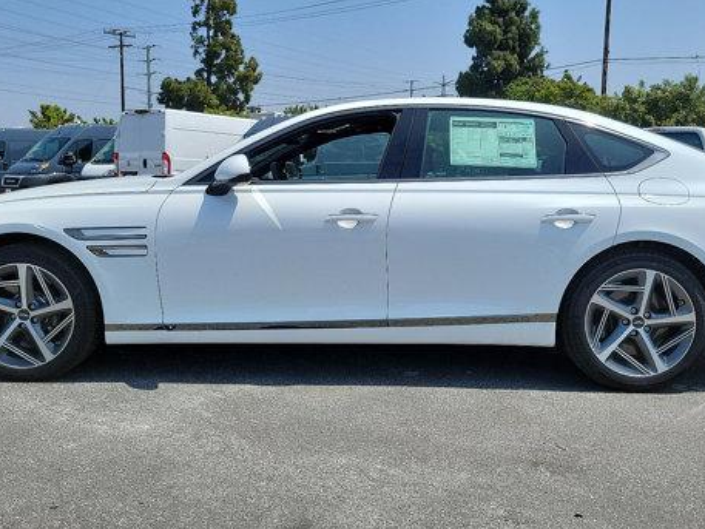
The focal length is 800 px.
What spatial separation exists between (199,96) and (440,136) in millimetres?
37906

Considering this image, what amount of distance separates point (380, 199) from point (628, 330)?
144cm

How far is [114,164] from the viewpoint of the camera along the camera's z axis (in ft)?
57.4

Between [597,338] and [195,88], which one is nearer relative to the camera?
[597,338]

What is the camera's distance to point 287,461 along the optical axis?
3.25m

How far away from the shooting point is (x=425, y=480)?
10.2 feet

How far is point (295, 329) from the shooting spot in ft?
13.7

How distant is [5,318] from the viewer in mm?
4284

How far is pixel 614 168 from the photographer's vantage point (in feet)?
13.8

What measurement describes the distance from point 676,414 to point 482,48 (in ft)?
123

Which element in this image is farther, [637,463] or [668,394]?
[668,394]

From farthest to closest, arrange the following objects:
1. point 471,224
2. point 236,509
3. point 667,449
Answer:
point 471,224 > point 667,449 > point 236,509

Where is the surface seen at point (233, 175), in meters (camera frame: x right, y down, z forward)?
(-0.60, -0.45, 4.06)

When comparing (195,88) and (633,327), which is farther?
(195,88)

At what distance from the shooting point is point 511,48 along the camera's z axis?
39383 millimetres

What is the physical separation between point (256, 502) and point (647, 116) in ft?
84.0

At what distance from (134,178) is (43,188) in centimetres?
53

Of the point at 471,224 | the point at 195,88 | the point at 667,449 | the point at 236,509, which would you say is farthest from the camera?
the point at 195,88

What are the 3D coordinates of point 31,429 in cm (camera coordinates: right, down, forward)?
(-142, 73, 357)

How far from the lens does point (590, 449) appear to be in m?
3.42

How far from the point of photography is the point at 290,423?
3.68m

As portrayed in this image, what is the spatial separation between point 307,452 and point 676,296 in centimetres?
212

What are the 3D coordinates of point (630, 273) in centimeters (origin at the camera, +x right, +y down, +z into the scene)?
(142, 5, 411)
